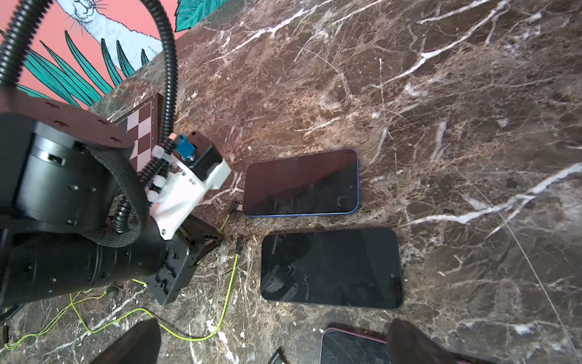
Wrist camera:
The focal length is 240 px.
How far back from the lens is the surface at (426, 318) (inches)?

8.3

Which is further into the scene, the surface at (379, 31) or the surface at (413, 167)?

surface at (379, 31)

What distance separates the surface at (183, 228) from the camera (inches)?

9.0

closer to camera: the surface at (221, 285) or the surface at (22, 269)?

surface at (22, 269)

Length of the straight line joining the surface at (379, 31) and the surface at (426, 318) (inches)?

12.3

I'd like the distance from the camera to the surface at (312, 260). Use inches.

10.1

